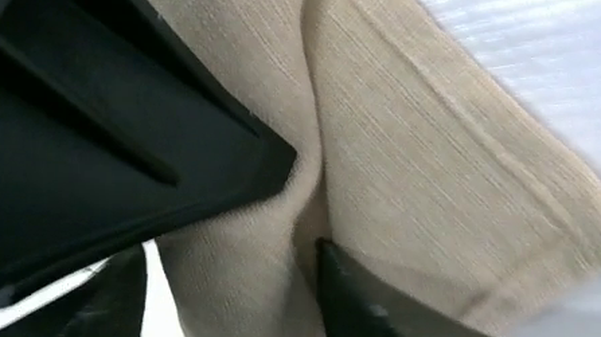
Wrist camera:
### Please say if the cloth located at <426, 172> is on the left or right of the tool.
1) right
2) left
1) right

